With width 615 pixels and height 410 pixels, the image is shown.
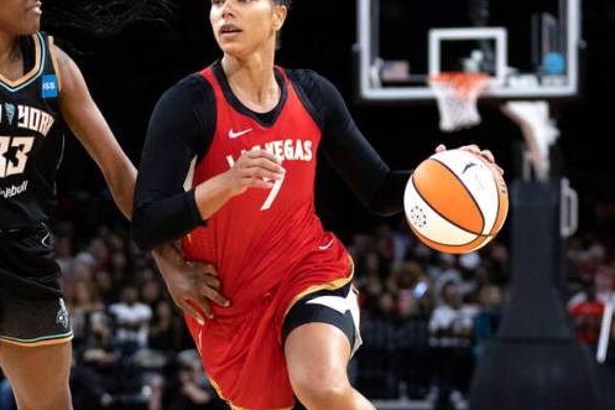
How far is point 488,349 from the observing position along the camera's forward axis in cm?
1499

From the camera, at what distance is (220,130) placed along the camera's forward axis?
490cm

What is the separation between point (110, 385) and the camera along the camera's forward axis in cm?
1645

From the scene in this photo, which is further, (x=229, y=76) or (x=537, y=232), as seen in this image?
(x=537, y=232)

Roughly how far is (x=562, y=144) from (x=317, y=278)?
19332 millimetres

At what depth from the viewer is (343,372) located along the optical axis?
15.1 ft

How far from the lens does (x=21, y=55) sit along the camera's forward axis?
17.0 feet

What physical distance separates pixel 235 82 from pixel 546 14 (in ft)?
33.8

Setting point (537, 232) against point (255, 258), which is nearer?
point (255, 258)

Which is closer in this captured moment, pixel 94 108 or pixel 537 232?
pixel 94 108

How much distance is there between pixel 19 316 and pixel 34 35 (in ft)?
2.94

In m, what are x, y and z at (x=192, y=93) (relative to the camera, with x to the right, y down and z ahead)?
(-0.34, -0.33, 4.87)

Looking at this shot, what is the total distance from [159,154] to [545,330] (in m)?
10.4

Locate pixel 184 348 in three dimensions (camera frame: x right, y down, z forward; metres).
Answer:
(-1.21, 1.42, 16.44)

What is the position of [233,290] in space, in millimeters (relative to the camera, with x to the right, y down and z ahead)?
(-218, 251, 4902)

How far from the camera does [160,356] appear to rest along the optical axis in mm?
16276

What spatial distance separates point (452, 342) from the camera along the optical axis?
16166mm

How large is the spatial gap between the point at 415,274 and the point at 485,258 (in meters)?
0.95

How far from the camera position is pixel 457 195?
4.92 m

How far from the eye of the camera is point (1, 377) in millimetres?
16942

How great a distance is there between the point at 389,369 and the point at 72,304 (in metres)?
3.39
